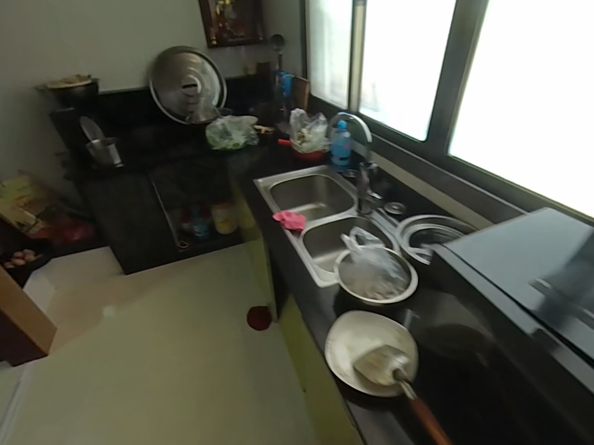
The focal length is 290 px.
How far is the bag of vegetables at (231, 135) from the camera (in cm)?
174.8
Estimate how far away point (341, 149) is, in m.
1.351
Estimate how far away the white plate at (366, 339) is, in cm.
64.7
